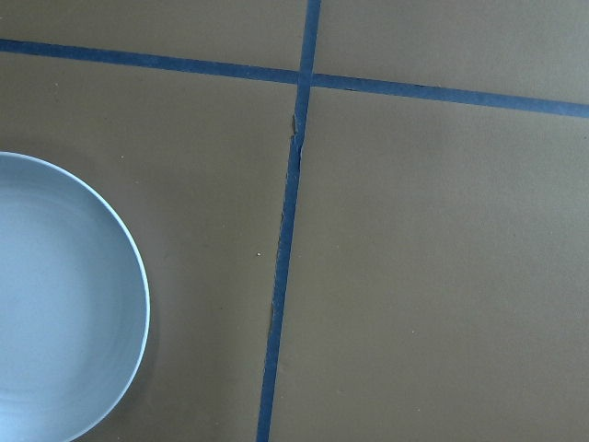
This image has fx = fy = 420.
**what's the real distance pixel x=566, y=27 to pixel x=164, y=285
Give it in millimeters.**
370mm

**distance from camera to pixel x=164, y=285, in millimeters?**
334mm

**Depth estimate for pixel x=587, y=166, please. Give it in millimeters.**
331mm

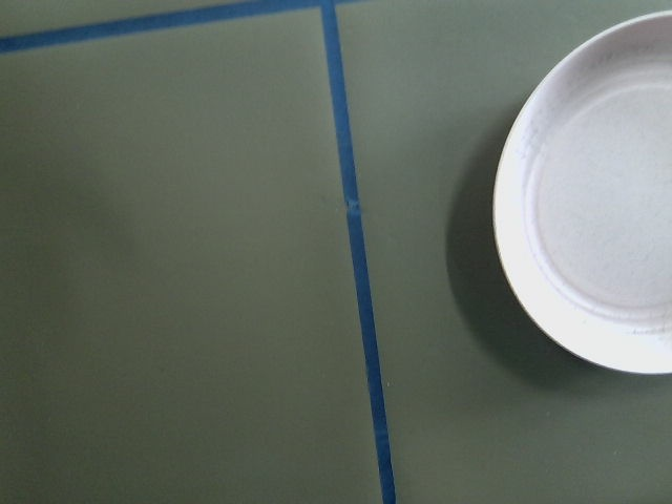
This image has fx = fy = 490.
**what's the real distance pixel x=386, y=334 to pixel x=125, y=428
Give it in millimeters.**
210mm

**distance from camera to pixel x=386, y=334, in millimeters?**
361mm

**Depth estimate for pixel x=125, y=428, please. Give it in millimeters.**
368mm

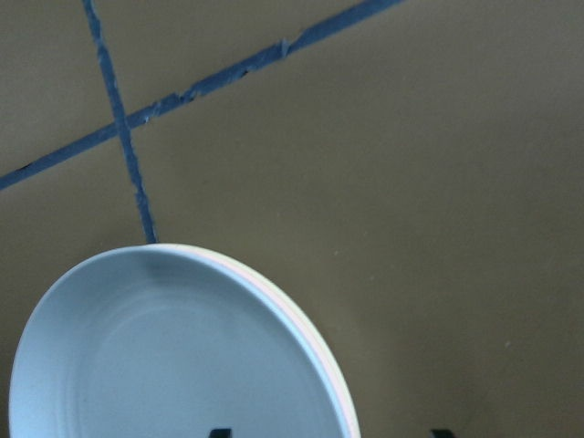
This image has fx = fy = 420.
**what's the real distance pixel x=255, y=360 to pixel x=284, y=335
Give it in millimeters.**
26mm

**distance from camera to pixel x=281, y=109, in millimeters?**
250mm

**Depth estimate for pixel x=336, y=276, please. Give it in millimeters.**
239mm

